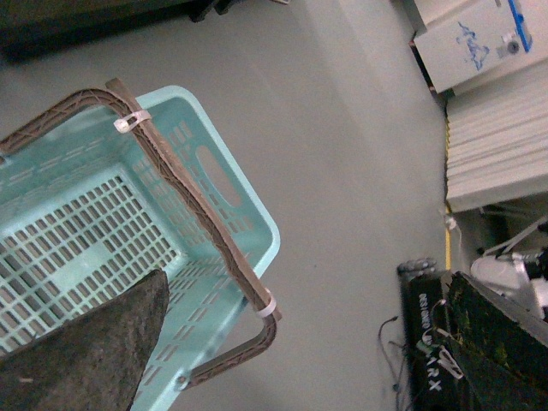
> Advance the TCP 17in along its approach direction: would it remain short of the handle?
Nope
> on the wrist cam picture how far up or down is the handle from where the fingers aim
Up by 0.5in
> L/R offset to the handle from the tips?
Left by 5.1in
